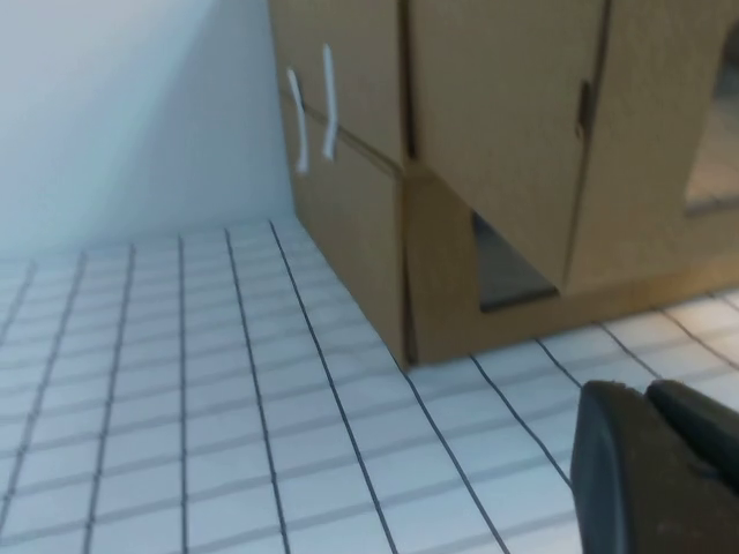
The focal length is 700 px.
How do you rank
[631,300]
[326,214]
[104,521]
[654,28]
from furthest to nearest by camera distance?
[326,214], [631,300], [104,521], [654,28]

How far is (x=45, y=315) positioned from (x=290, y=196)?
0.780ft

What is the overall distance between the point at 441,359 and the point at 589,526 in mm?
286

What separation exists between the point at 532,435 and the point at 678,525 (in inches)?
10.50

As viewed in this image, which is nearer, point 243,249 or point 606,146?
point 606,146

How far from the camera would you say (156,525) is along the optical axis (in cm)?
31.1

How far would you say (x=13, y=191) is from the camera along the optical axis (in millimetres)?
605

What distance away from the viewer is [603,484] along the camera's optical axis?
10.0 centimetres

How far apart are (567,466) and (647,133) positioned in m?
0.168

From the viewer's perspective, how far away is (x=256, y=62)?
604 mm

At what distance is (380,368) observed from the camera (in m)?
0.405

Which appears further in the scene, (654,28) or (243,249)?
(243,249)

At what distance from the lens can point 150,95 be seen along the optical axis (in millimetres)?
596

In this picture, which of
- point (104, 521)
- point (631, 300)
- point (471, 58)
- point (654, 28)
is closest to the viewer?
point (654, 28)

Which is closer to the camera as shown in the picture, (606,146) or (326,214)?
(606,146)

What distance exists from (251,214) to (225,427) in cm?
32.4

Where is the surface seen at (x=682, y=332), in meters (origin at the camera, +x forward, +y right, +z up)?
(0.405, 0.177, -0.028)

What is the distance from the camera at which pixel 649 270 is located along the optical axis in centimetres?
22.8

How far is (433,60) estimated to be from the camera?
285 millimetres

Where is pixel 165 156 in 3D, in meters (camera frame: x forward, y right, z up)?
(0.621, -0.181, 0.112)

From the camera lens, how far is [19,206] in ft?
2.009

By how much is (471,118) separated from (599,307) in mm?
199

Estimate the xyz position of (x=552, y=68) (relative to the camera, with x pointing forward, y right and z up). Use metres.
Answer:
(0.203, 0.052, 0.062)
